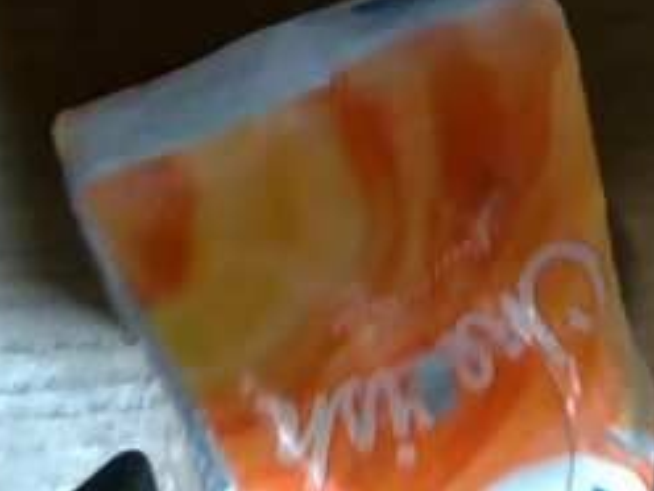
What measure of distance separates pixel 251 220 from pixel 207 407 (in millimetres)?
20

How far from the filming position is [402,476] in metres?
0.09

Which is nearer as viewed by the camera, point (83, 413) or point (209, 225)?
point (209, 225)

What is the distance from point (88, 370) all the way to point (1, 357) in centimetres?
1.1

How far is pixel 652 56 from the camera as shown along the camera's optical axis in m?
0.11

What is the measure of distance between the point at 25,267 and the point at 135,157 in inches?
1.28

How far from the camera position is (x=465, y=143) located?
84 mm

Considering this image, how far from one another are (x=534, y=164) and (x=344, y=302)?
24mm

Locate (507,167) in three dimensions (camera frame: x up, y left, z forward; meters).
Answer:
(0.008, -0.019, 0.086)

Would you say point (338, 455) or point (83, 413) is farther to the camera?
point (83, 413)

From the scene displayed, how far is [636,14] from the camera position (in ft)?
0.36

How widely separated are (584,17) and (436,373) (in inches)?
2.06

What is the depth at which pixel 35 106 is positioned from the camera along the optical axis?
98mm

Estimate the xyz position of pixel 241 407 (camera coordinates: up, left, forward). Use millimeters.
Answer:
(-16, 8, 88)

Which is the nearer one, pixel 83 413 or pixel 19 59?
pixel 19 59

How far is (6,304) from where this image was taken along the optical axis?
10.7 cm

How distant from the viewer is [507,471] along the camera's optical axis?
9.7 cm

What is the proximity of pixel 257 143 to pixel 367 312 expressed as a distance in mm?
21

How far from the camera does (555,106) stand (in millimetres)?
85

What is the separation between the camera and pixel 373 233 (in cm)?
8.5

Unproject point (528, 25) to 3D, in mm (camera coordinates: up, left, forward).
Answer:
(22, -20, 82)
